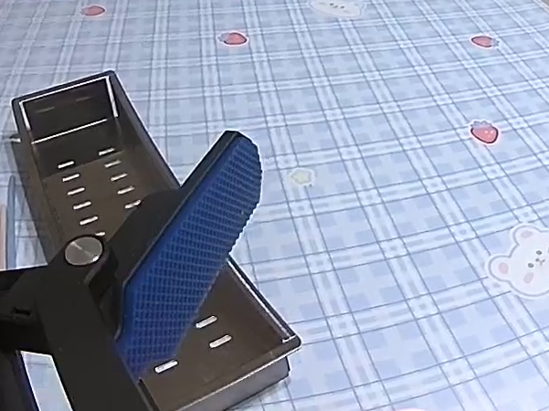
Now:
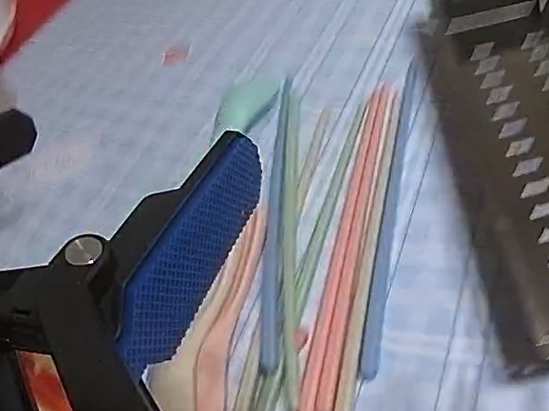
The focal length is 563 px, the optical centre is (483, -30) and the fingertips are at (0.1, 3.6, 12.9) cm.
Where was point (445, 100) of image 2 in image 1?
[37, 215]
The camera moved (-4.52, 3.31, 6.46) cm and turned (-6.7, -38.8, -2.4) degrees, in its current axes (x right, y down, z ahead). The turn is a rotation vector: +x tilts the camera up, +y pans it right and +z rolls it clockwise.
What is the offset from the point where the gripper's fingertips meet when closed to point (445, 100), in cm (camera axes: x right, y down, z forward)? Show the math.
Match in image 1: (37, 215)
Lens distortion: too large to triangulate
Estimated depth ~ 35.6 cm
Right of the camera ~ -2.5 cm
Down from the camera ~ 8.4 cm
From the fingertips = (right, down, depth) - fingertips = (-2.5, 8.4, 35.6) - (0.1, 3.6, 12.9) = (-2.6, 4.8, 22.7) cm
If I closed now, would that point be between the fingertips? no
